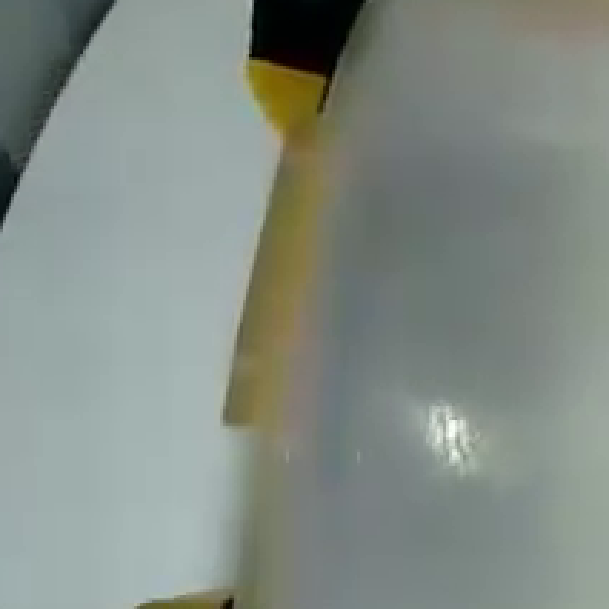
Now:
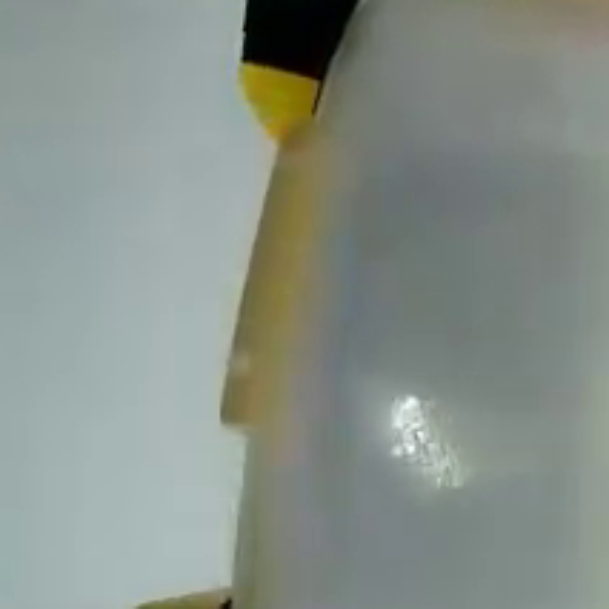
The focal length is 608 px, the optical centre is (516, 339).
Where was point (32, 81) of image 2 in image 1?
hidden
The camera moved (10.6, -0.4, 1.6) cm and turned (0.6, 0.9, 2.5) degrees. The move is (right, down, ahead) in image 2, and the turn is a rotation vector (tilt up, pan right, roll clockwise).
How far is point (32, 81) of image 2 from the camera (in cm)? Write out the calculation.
In image 1: hidden, so can't triangulate
Depth by eye: about 18.5 cm
